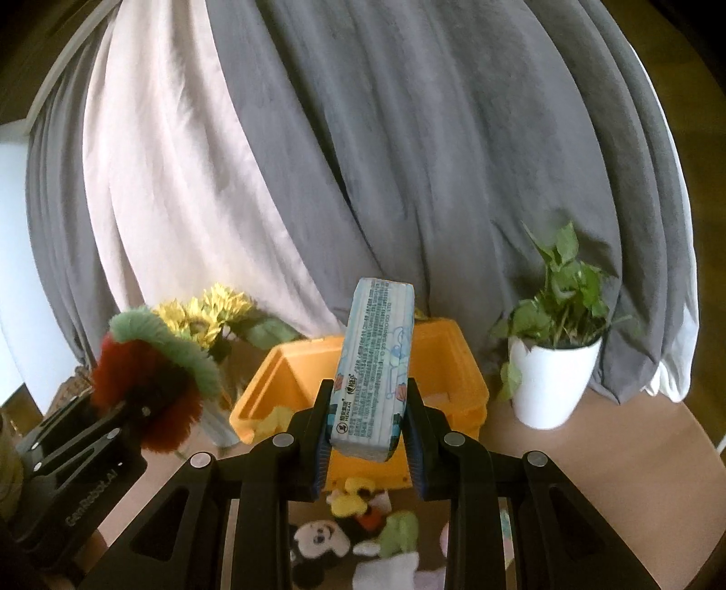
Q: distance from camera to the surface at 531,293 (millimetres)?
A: 439 mm
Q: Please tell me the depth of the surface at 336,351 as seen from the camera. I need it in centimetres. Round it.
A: 43 cm
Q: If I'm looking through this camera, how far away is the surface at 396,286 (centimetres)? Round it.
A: 12 cm
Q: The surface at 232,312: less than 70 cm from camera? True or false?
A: True
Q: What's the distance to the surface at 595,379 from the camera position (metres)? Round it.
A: 0.36 m
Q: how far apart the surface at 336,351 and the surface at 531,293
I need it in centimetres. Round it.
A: 35 cm
